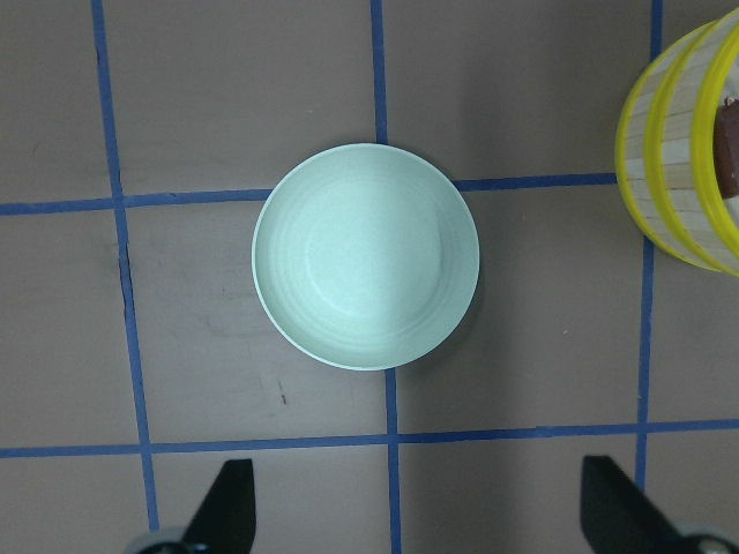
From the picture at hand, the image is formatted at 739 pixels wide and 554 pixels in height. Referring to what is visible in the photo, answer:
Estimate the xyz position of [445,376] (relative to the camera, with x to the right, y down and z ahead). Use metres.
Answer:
(0.069, 0.093, 0.510)

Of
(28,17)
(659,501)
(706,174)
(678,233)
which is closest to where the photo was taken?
(706,174)

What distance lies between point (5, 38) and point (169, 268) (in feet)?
0.797

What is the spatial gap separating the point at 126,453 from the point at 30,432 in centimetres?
9.5

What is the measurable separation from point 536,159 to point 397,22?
17.1cm

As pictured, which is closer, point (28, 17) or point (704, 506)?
point (28, 17)

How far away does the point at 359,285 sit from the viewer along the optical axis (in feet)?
1.615

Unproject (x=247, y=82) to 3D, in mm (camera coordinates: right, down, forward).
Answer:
(-110, -173, 470)

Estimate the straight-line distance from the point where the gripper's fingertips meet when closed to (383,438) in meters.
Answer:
0.372

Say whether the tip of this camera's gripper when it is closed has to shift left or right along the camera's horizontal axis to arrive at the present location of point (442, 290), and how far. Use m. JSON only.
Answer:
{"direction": "right", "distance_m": 0.052}

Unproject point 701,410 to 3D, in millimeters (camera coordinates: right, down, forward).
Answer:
(317, 126, 514)

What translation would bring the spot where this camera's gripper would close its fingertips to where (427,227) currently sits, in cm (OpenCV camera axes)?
(3.7, -10.4, 32.3)

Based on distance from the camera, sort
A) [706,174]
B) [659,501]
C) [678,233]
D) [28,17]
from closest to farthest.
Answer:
1. [706,174]
2. [678,233]
3. [28,17]
4. [659,501]

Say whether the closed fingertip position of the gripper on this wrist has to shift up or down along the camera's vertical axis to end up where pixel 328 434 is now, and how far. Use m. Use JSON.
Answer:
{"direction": "down", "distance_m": 0.093}

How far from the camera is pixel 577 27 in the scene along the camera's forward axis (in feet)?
1.518

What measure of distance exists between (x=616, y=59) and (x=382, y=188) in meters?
0.232

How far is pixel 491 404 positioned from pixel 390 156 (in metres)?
0.252

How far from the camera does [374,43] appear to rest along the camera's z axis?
18.31 inches

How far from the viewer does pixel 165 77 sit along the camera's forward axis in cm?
47.0

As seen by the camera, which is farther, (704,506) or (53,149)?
(704,506)

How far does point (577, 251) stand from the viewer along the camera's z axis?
491 millimetres

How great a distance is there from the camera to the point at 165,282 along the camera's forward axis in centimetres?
49.7

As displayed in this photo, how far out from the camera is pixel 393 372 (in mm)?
509

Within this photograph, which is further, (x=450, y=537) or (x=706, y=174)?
(x=450, y=537)

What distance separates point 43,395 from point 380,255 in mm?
351

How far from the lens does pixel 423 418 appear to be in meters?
0.517

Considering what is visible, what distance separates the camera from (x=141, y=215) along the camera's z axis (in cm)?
48.8
